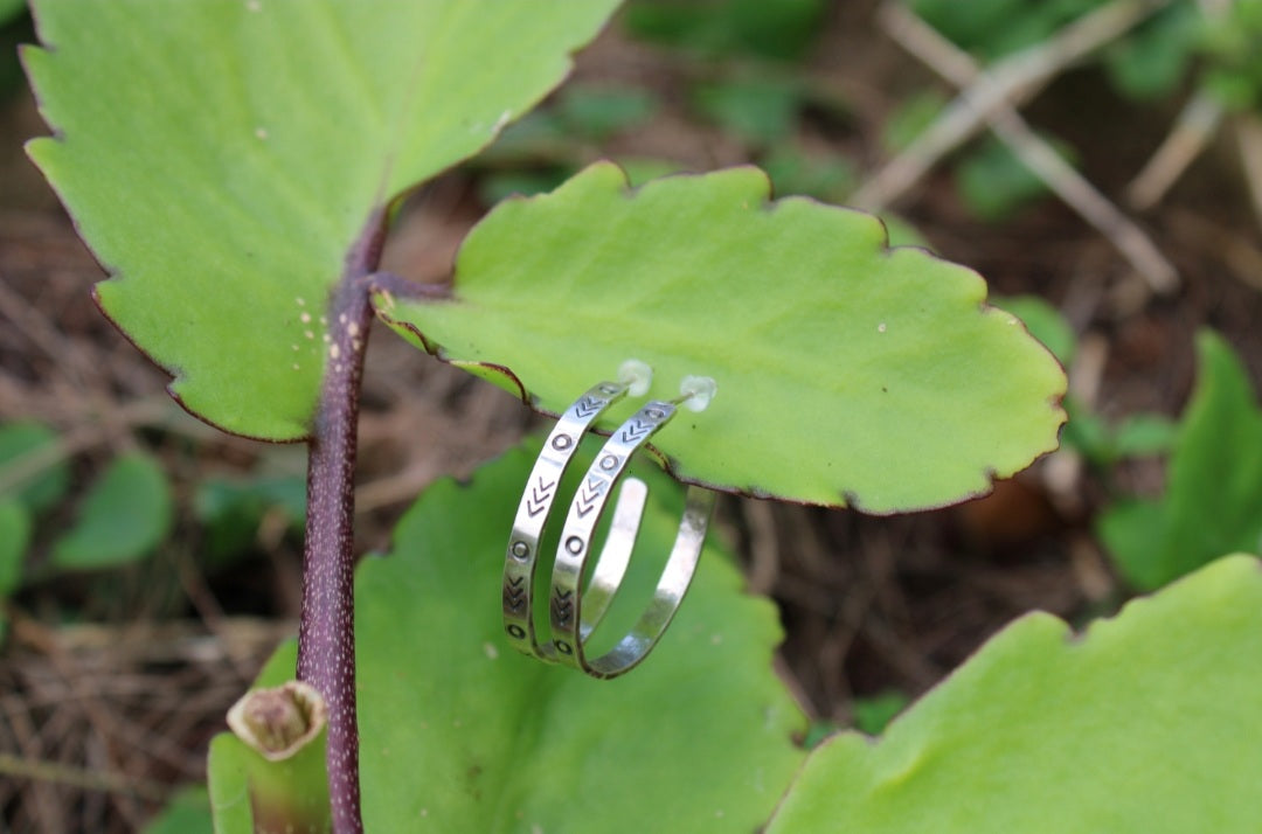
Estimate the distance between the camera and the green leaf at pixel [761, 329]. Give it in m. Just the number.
0.175
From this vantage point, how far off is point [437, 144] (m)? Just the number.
0.195
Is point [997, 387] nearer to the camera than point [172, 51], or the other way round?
point [997, 387]
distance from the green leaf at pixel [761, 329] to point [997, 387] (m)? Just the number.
0.024
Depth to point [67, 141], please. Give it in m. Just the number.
0.177
